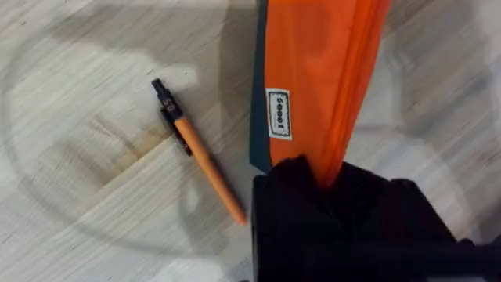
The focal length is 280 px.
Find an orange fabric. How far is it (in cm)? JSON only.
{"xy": [322, 31], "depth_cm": 16.5}
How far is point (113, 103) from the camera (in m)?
0.214
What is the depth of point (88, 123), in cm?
21.2
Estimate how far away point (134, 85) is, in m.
0.214
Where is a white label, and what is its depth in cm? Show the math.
Location: (277, 95)
Edges: (277, 89), (280, 138)
Apparent size = √((280 − 277)² + (138 − 89)²) = 49 px
Real size ≈ 3.3 cm
Distance from the camera = focal length × real size ÷ apparent size = 280 × 3.3 ÷ 49 = 18.9 cm
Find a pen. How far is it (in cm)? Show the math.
Location: (176, 117)
Edges: (153, 80), (245, 223)
Apparent size = √((245 − 153)² + (223 − 80)²) = 170 px
Real size ≈ 14.5 cm
Distance from the camera = focal length × real size ÷ apparent size = 280 × 14.5 ÷ 170 = 23.9 cm
